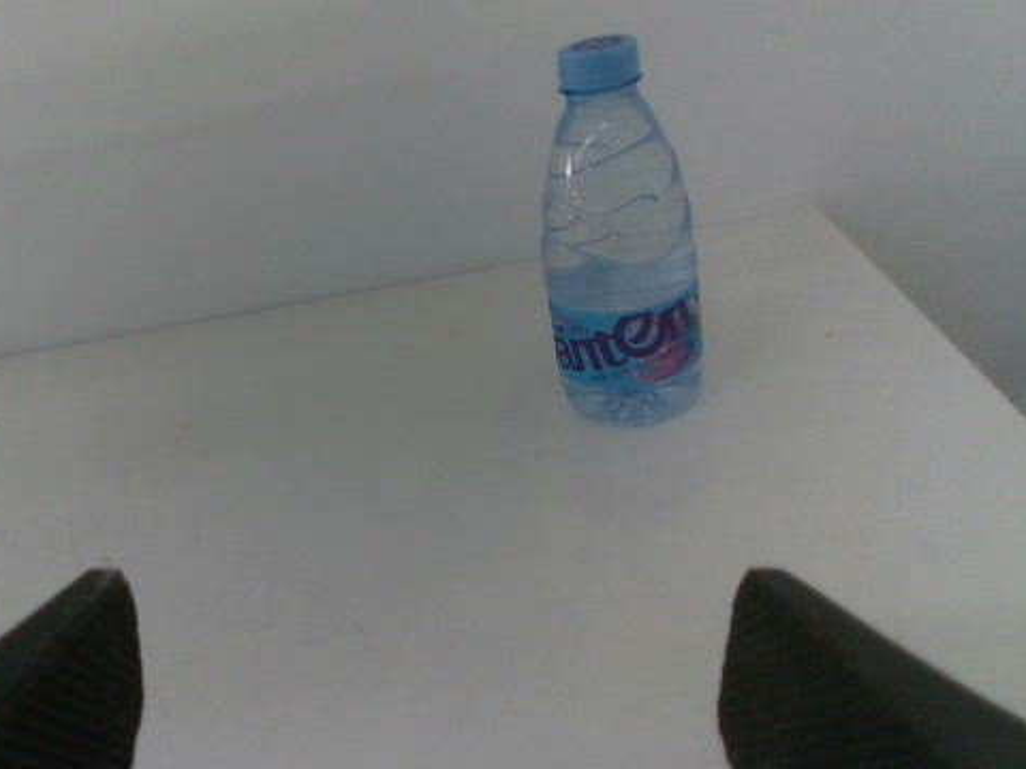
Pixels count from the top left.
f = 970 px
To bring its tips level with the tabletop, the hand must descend 6.6 inches.
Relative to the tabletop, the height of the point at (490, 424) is 0.0 inches.
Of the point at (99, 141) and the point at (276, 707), the point at (276, 707) is lower.
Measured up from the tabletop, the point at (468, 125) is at 3.5 inches.
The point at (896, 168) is 0.6 inches above the tabletop.
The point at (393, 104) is 4.4 inches above the tabletop.
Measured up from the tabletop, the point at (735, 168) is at 1.3 inches.
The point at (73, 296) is 0.9 inches above the tabletop.
